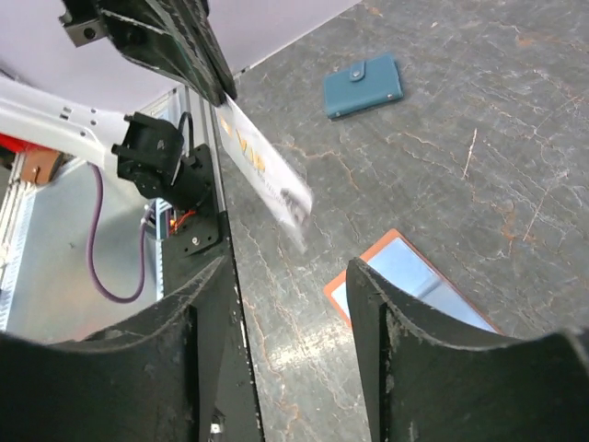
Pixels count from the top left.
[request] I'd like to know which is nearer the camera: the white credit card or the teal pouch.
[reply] the white credit card
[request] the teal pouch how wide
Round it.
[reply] 10 centimetres
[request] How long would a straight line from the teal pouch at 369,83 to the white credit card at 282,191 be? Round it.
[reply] 38 centimetres
